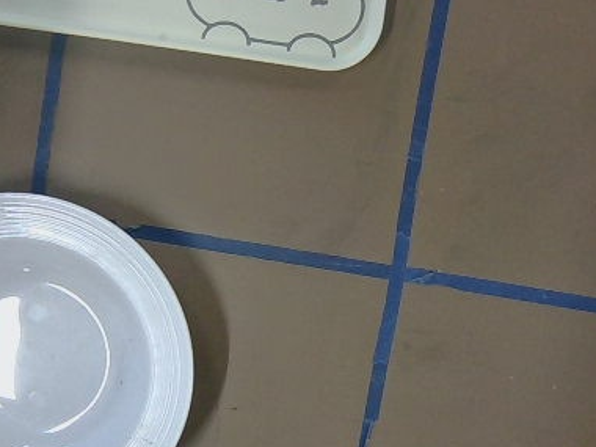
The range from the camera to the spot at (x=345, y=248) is 48.7 cm.
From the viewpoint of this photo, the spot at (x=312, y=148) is 48.3 cm away.
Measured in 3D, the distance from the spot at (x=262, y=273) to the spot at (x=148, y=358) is 9.3 cm.
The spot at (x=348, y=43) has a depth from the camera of 47.6 cm.
